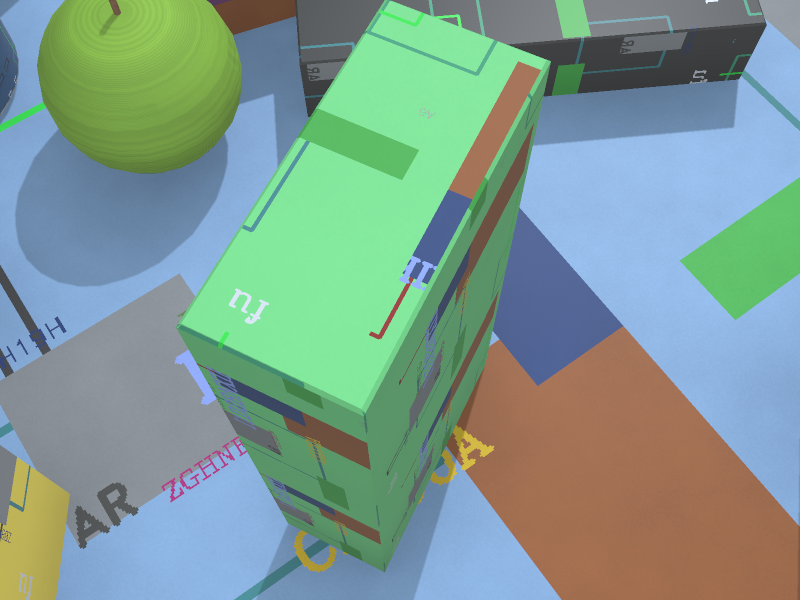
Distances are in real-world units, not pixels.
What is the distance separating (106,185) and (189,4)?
86 millimetres

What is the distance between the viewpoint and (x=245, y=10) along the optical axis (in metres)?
0.409

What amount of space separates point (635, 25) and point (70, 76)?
0.710ft

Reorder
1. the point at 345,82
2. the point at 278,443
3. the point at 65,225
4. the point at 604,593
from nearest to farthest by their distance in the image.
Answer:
1. the point at 345,82
2. the point at 278,443
3. the point at 604,593
4. the point at 65,225

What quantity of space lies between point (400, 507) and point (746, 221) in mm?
194

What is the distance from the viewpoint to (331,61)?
0.369 m

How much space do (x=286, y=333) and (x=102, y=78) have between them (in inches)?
7.97

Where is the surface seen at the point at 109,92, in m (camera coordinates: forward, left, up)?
(0.333, 0.102, 0.073)

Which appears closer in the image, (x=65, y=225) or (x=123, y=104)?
(x=123, y=104)

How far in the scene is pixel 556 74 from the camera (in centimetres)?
39.1

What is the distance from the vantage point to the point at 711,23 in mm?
375

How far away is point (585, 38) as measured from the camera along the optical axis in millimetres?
373

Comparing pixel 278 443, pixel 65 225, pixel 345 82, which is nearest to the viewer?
pixel 345 82

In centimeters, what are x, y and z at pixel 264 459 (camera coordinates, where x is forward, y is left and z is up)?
(24.3, 3.5, -4.1)

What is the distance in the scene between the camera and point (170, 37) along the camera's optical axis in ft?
1.103

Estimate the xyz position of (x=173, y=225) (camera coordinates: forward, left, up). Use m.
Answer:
(0.380, 0.091, 0.030)

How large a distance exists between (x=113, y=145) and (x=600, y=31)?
193 millimetres

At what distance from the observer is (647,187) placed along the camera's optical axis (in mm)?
386

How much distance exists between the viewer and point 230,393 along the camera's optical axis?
195 mm

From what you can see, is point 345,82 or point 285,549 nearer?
point 345,82

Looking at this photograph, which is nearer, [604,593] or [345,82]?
[345,82]

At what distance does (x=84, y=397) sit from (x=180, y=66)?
126 millimetres

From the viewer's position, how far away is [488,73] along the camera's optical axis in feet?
0.627
